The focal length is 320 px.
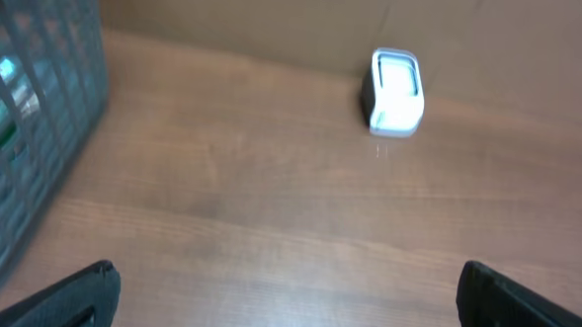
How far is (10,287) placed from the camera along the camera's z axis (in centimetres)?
31.9

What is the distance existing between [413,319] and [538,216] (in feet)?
1.02

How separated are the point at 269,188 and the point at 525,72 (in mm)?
576

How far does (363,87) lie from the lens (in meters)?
0.63

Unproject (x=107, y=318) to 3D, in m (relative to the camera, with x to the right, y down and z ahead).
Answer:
(-0.051, 0.043, 0.087)

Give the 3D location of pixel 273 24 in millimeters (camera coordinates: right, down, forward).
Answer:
(-34, -266, 613)

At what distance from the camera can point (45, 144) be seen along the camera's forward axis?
324mm

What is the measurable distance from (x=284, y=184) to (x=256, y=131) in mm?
110

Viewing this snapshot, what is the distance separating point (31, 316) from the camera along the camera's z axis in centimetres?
6.1

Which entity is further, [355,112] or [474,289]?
[355,112]

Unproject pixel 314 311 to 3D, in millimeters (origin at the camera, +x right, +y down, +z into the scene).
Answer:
(27, 169, 364)

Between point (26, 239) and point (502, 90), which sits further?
point (502, 90)

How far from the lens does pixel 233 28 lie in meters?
0.63

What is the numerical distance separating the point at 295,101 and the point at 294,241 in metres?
0.28

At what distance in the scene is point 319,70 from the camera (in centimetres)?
66.8

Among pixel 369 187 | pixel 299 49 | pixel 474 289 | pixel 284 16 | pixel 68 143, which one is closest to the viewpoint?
pixel 474 289

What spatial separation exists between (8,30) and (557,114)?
0.94 m

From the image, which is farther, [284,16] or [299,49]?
[299,49]

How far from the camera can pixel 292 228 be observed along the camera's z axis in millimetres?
425

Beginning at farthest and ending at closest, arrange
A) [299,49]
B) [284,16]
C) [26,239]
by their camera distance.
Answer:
[299,49] → [284,16] → [26,239]

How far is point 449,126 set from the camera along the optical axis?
63.1 cm

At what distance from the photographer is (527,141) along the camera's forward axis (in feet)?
2.13

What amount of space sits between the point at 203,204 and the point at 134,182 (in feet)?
0.32
